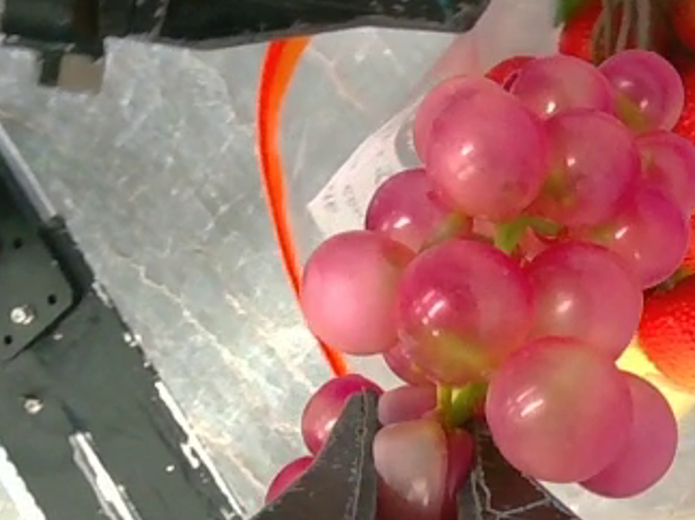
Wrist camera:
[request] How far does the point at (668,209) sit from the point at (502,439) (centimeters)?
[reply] 5.2 centimetres
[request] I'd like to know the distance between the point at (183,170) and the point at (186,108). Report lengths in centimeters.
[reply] 3.3 centimetres
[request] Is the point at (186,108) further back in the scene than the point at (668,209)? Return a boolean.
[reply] true
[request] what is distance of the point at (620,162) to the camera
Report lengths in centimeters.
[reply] 13.0 centimetres
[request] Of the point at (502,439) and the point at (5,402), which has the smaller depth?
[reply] the point at (502,439)
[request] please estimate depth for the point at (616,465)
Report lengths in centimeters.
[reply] 11.5 centimetres
